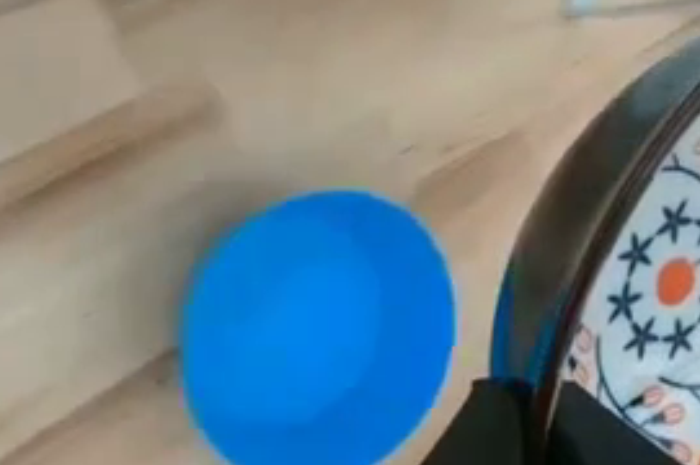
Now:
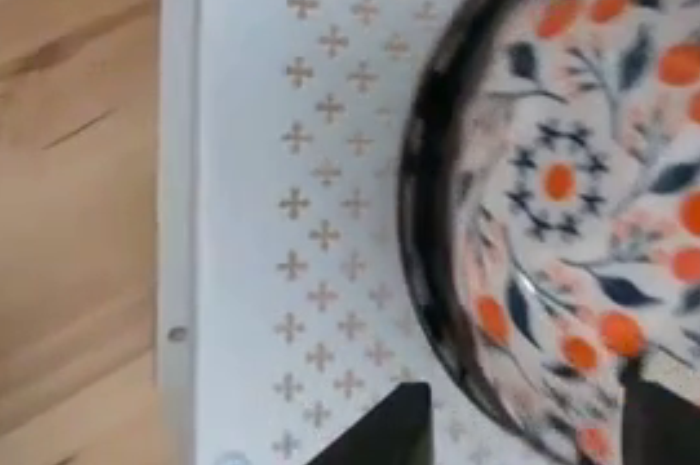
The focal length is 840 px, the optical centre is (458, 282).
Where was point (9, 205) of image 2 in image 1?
out of view
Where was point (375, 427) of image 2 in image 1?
on the gripper
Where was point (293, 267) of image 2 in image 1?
out of view
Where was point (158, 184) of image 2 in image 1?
out of view
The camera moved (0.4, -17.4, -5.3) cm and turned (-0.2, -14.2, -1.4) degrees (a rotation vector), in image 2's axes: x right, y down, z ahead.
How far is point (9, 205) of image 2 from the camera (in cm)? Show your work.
Same point in image 1: out of view, so can't triangulate
Depth by eye ≈ 30.2 cm
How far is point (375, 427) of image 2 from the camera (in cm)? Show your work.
Same point in image 1: it moves with the camera, so can't triangulate
Depth by eye ≈ 9.0 cm
